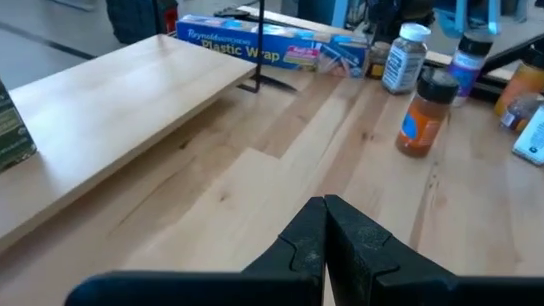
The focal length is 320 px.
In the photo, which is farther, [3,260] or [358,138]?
[358,138]

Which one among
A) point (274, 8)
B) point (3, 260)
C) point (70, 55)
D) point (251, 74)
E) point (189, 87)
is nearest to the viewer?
point (3, 260)

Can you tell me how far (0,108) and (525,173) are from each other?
57.2cm

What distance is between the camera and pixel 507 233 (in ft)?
1.067

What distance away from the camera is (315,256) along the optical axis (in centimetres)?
6.5

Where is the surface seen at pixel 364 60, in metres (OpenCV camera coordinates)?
(0.161, -0.161, 0.555)

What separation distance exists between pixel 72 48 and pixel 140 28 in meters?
0.574

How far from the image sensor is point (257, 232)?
1.031 feet

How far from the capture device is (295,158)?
400 millimetres

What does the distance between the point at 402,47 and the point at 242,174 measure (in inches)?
12.94

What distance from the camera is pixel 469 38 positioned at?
475mm

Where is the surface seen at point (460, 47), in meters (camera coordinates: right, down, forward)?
(0.297, -0.166, 0.491)

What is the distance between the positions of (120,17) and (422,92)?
2.657 metres

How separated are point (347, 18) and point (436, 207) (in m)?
2.108

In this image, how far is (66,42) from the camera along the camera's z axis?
8.589 feet

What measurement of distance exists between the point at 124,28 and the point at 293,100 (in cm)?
248.5

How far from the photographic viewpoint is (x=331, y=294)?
0.268 metres

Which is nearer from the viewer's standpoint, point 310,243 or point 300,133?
point 310,243

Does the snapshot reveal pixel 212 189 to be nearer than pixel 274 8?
Yes

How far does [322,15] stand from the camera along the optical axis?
232.3cm

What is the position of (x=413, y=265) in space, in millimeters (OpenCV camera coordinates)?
(27, 21, 59)

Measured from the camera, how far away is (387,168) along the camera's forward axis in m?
0.396

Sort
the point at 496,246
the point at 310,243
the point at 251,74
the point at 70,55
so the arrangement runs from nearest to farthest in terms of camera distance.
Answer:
the point at 310,243 → the point at 496,246 → the point at 251,74 → the point at 70,55
